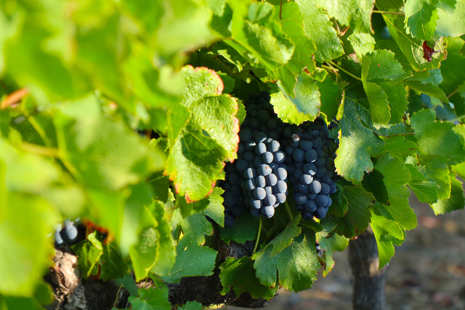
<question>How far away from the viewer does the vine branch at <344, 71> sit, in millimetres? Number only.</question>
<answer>571</answer>
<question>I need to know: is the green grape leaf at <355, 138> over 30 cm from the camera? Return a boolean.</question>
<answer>true</answer>
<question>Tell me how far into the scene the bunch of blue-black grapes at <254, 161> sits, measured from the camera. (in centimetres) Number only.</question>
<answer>56.3</answer>
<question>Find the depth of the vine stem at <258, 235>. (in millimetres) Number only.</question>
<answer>601</answer>
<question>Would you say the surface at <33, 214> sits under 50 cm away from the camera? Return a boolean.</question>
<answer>true</answer>
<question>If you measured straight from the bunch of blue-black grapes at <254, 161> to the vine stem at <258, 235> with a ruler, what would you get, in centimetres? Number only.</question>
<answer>10.4</answer>
